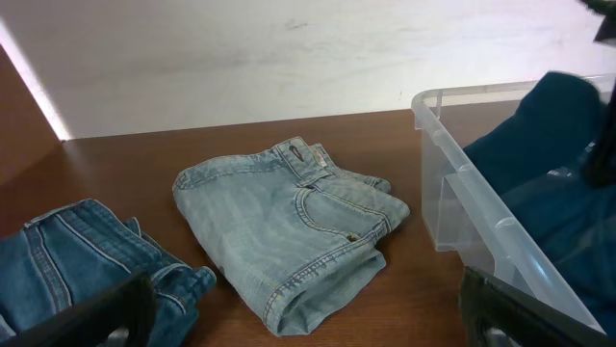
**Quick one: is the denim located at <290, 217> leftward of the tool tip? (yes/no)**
yes

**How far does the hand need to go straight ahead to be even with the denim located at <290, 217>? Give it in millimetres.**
It's 208 mm.

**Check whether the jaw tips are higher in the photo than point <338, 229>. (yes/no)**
No.

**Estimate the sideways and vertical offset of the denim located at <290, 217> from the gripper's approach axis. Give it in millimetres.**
Move 20 mm to the left and 115 mm down.

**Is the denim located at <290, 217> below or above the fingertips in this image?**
The denim located at <290, 217> appears above the fingertips in the image.

